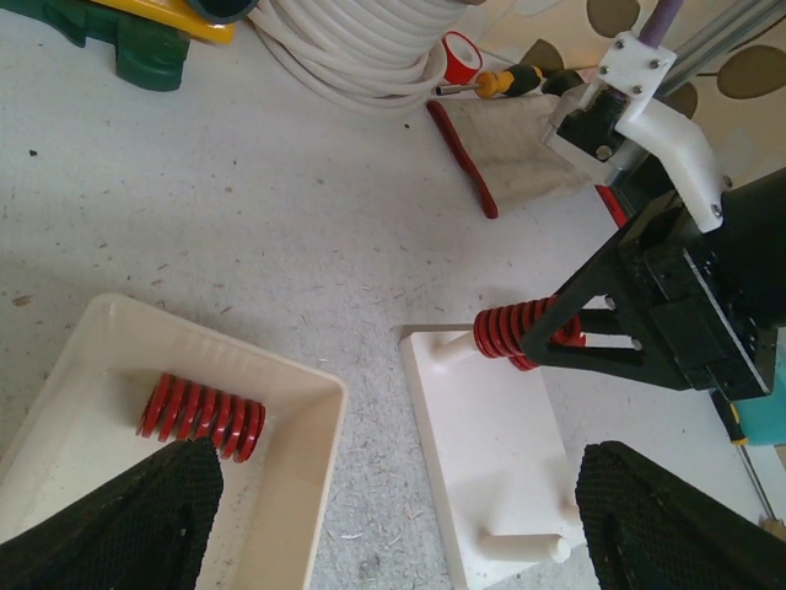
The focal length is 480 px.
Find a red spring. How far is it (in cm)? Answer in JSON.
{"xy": [184, 408], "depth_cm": 21.5}
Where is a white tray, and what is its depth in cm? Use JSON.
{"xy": [77, 441], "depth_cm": 21.1}
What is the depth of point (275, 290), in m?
0.299
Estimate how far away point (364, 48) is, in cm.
36.3
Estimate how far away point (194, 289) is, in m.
0.271
